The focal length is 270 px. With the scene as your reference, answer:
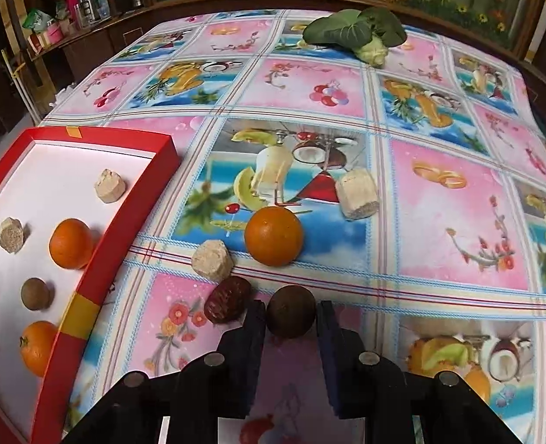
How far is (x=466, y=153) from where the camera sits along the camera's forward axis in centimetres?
20.7

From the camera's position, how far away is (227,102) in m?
0.25

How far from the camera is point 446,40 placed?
1.063 ft

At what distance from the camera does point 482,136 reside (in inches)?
8.93

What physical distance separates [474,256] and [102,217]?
10.59 inches

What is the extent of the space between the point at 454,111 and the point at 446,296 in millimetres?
242

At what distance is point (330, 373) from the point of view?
0.248ft

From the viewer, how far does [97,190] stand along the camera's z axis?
0.17m

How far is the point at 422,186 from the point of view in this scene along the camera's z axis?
18.3cm

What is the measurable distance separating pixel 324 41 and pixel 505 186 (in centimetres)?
30.3

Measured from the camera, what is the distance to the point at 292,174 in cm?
19.0

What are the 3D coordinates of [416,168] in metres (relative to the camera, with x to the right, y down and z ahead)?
(0.115, -0.044, 0.192)

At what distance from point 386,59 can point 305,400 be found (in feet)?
1.36

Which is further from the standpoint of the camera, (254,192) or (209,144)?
(209,144)

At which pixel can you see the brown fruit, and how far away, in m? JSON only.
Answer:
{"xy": [291, 317], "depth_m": 0.114}

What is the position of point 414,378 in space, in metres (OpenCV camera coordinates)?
(0.045, 0.050, 0.067)

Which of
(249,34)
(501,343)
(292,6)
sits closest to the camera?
(501,343)
